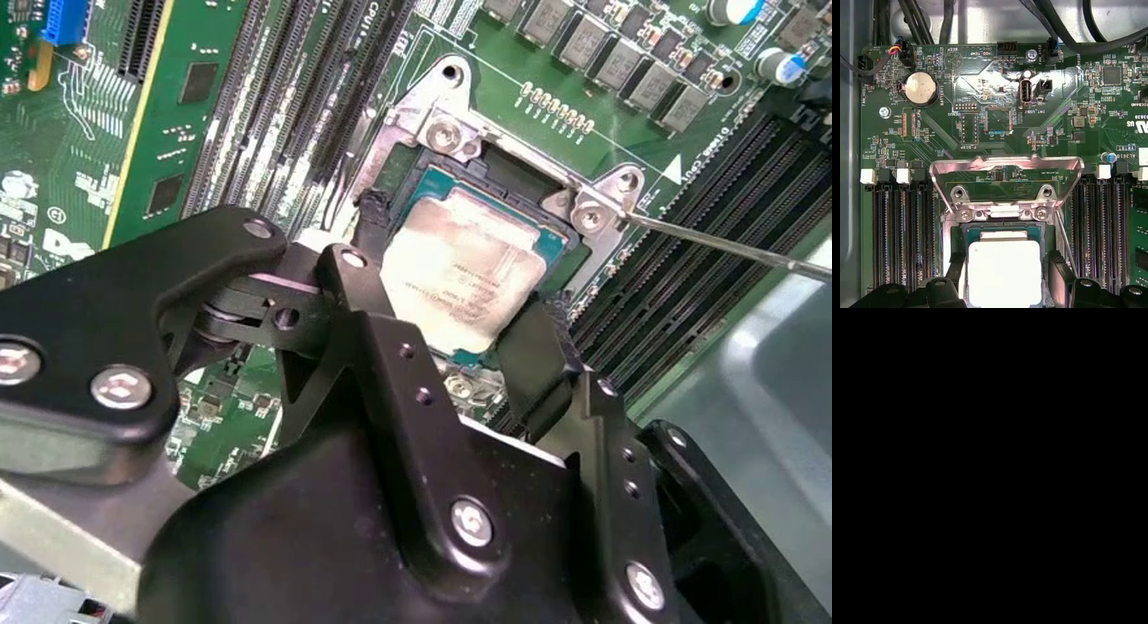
| spatial distance the spot at pixel (x=533, y=146) to the cpu @ (x=455, y=266) (millimetres) | 39 |
| the cpu @ (x=455, y=266) depth from viewpoint (millimetres) | 147 |
| straight-line distance the spot at pixel (x=377, y=164) to the spot at pixel (x=49, y=37) (millimetres) | 80 |
